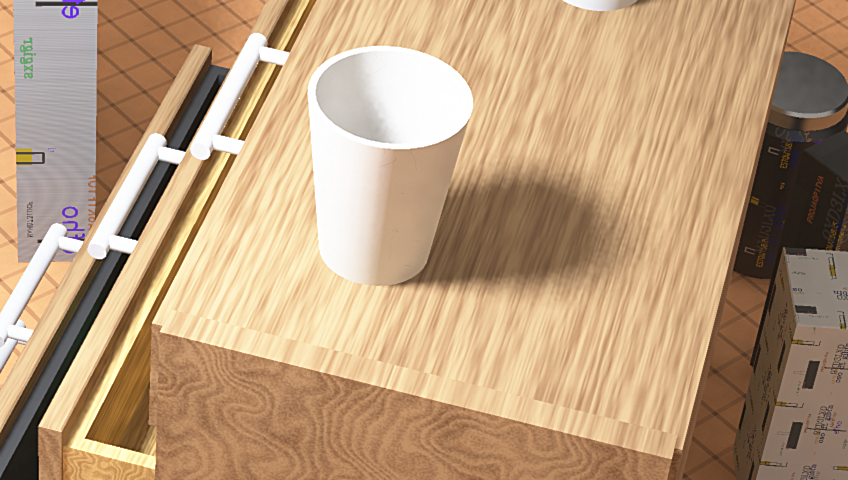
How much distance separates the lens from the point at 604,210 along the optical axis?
1227 mm

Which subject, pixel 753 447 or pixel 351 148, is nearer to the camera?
pixel 351 148

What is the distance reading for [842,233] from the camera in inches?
61.95

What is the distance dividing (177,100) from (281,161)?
0.353 m

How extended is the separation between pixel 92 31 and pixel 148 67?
29.6 centimetres

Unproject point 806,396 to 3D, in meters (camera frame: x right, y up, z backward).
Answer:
(0.229, -0.094, -1.500)

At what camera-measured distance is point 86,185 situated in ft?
5.455

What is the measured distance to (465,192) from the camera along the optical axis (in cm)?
122.7

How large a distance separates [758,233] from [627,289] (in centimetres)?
56.0

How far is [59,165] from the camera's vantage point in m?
1.648

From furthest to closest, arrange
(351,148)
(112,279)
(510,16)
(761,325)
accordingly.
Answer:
1. (761,325)
2. (112,279)
3. (510,16)
4. (351,148)

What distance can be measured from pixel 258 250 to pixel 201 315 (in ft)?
0.174

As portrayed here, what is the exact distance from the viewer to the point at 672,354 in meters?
1.154

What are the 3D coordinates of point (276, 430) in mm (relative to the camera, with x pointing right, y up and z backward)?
(-68, -88, -1153)

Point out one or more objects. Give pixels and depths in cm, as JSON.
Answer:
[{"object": "cup", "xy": [383, 181], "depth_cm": 111.7}]

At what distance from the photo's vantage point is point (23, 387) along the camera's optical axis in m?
1.369

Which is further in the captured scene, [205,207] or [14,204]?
[14,204]

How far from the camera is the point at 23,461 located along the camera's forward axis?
1373 millimetres
